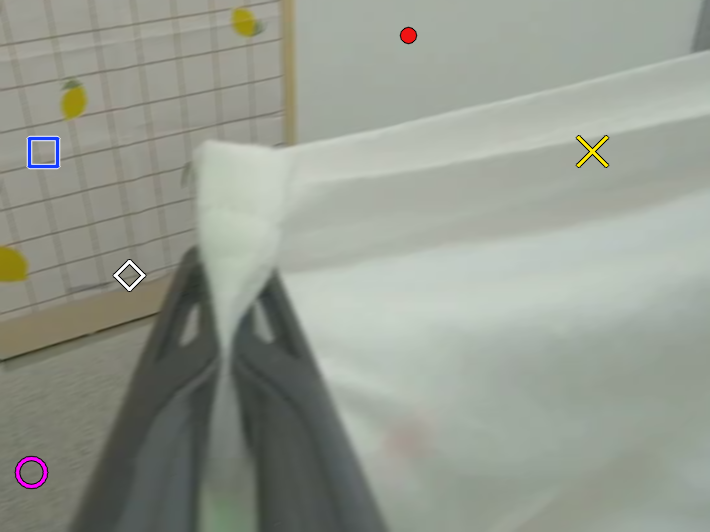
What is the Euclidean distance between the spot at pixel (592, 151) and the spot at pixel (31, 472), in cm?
~26.4 cm
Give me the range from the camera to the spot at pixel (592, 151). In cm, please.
~20.3 cm
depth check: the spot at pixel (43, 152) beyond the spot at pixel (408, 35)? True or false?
False
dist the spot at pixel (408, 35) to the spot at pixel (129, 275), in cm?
~66.7 cm
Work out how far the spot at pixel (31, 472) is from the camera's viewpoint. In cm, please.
~27.8 cm
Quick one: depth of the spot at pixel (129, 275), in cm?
~88.1 cm
